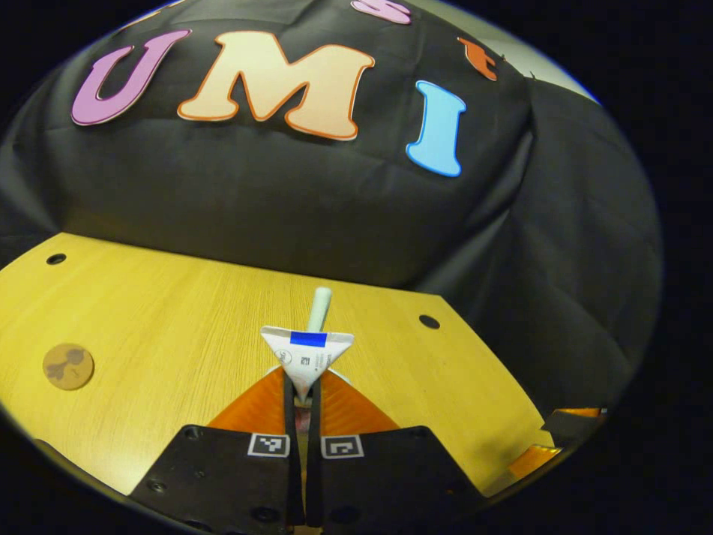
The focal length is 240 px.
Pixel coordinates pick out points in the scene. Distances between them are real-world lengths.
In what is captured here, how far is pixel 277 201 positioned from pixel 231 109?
235 mm

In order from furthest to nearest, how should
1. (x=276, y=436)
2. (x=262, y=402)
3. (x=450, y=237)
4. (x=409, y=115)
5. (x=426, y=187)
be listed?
1. (x=450, y=237)
2. (x=426, y=187)
3. (x=409, y=115)
4. (x=262, y=402)
5. (x=276, y=436)

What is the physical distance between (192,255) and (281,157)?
0.999 ft

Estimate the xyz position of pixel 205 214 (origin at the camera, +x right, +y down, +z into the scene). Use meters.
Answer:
(-0.296, -0.123, 0.398)

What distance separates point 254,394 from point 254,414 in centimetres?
1.7

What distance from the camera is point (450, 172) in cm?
53.1

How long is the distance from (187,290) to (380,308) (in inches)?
15.10

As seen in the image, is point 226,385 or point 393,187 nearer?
point 226,385

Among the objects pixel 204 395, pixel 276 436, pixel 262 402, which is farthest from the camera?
pixel 204 395

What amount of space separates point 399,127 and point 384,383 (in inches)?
21.49

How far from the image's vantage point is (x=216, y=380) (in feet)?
0.74

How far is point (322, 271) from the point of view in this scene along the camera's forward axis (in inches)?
21.96

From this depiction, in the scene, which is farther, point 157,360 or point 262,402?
point 157,360

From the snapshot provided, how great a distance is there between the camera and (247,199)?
1.360 ft

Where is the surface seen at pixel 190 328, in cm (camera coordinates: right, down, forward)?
(-23.8, 10.3, 27.8)

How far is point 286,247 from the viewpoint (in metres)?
0.49

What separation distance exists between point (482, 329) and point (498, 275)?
7.65 inches

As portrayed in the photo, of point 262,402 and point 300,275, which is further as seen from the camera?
point 300,275

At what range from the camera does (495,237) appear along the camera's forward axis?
0.66 meters

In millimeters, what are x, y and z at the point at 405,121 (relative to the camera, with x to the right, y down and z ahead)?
(127, -360, 431)

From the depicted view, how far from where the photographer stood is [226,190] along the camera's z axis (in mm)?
392

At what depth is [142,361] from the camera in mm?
189

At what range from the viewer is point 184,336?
0.26m
